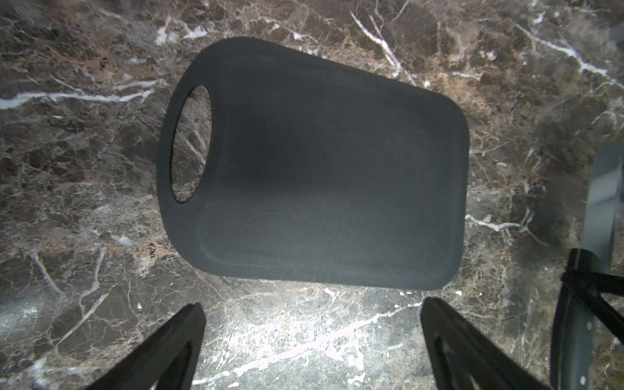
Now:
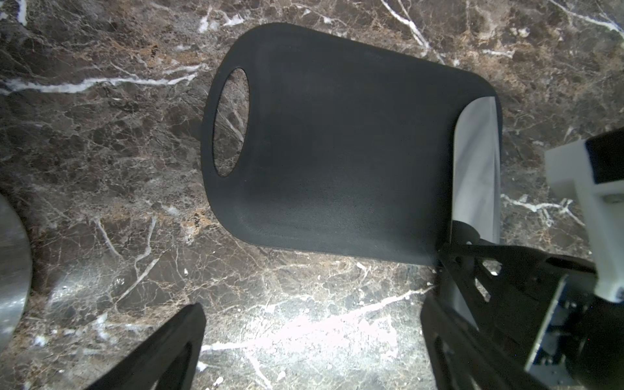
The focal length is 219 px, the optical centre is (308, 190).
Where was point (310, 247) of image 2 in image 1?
[276, 275]
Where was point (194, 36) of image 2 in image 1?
[150, 49]
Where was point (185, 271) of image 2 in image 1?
[139, 306]
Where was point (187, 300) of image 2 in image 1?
[141, 337]
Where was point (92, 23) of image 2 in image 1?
[28, 30]
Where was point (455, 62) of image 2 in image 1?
[426, 84]
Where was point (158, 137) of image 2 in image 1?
[108, 160]
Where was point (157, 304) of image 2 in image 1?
[106, 343]
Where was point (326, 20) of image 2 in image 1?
[296, 36]
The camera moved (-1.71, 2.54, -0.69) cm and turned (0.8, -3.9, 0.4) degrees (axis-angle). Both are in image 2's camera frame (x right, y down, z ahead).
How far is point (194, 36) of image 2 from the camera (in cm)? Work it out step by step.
Same point in image 1: (150, 49)
Lens distortion: small, but non-square pixels can throw off triangulation
Depth ≈ 21.0 cm
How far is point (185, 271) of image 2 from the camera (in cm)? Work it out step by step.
Same point in image 1: (139, 306)
Lens distortion: small, but non-square pixels can throw off triangulation
Depth ≈ 19.4 cm
